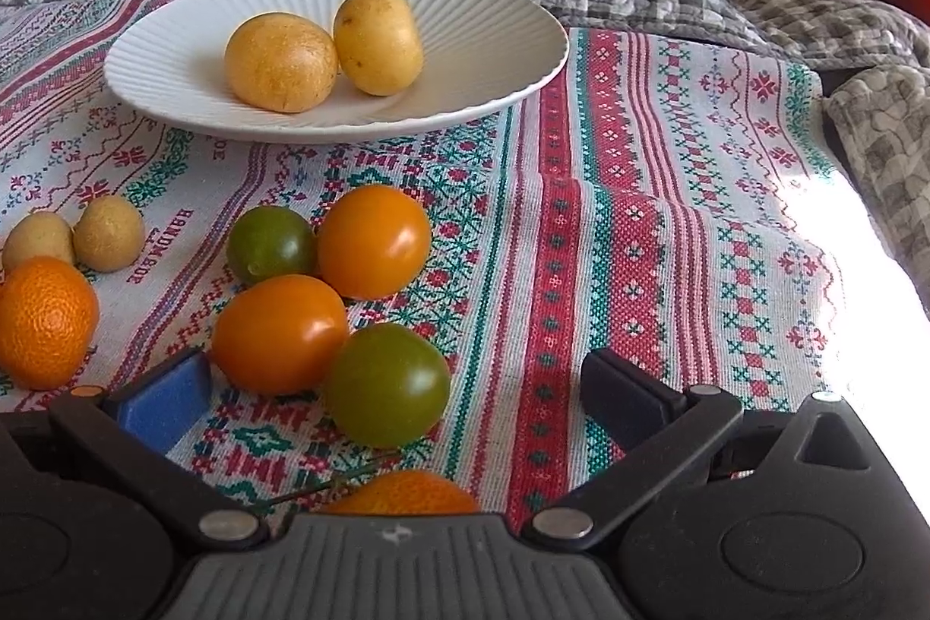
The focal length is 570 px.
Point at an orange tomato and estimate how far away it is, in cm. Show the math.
Location: (279, 333)
Edges: (247, 392), (312, 277)
Apparent size = sqrt((312 - 247)^2 + (392 - 277)^2) = 132 px
Real size ≈ 3.4 cm
Depth = focal length * real size / apparent size = 570 * 3.4 / 132 = 14.7 cm
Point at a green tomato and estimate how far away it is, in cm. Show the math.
Location: (388, 385)
Edges: (353, 442), (420, 336)
Apparent size = sqrt((420 - 353)^2 + (442 - 336)^2) = 125 px
Real size ≈ 2.9 cm
Depth = focal length * real size / apparent size = 570 * 2.9 / 125 = 13.2 cm
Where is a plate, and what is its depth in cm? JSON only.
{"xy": [476, 32], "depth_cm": 27.7}
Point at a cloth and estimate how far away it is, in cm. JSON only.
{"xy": [665, 199], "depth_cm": 19.2}
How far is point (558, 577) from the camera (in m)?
0.05
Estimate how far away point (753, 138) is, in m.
0.25
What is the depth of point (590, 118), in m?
0.25
